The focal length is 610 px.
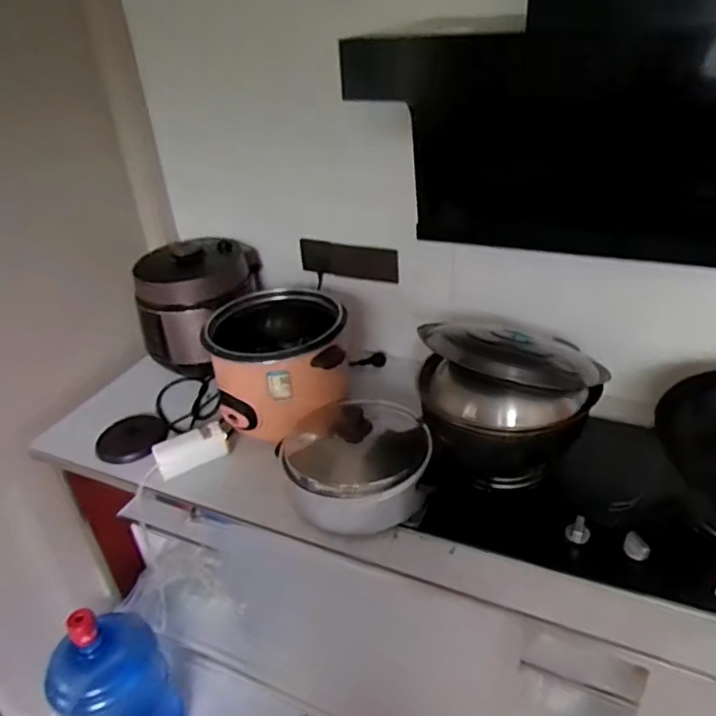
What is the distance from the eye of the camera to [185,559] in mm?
1643

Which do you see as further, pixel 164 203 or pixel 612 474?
pixel 164 203

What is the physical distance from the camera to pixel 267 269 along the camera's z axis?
4.936 ft

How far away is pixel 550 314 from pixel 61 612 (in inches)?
58.89

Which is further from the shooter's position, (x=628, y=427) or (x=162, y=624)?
(x=162, y=624)

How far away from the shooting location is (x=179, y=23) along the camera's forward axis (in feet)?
4.145

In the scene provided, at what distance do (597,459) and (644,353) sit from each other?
37.1cm

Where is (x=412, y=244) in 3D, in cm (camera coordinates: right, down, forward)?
(11.7, -24.3, 130.6)

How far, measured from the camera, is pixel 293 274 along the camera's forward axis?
4.870 ft

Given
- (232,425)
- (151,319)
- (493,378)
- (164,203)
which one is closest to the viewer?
(493,378)

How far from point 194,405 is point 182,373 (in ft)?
0.311

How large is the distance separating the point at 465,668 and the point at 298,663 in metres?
0.373

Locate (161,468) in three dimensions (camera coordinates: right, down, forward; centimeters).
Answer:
(-39.0, 21.9, 121.3)

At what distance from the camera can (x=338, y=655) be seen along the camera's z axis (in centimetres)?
135.8

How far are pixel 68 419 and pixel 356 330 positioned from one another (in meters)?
0.682

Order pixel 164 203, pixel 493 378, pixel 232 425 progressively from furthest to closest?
pixel 164 203 > pixel 232 425 > pixel 493 378

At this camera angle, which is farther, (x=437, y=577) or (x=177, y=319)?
(x=177, y=319)

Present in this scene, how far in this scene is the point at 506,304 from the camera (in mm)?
1396

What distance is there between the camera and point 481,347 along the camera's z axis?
105.8 centimetres

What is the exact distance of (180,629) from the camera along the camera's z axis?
1.554 m

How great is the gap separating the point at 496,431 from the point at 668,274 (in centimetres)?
60.6

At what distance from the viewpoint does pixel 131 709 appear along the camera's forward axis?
1.307m

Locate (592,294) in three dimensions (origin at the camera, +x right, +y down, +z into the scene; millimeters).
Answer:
(526, -142, 1370)
